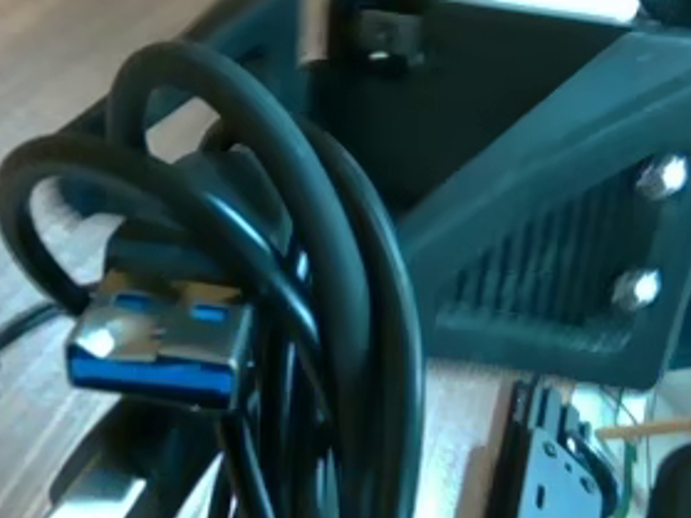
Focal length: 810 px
Estimate the distance between the camera and the spot at (531, 209). -> about 12.5 cm
depth check: the spot at (551, 402) beyond the spot at (459, 60)? Reply YES or NO. -> YES
What depth would a depth sensor at the camera report for the spot at (8, 338)? -> about 29.5 cm
